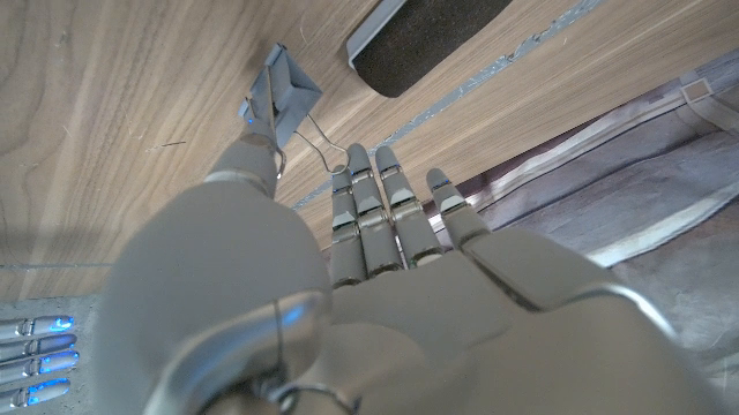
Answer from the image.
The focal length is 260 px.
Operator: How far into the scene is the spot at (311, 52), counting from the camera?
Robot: about 0.193 m
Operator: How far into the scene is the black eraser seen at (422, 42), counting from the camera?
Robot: about 0.170 m
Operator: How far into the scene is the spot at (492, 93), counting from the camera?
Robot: about 0.292 m
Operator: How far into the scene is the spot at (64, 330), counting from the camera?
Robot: about 0.276 m
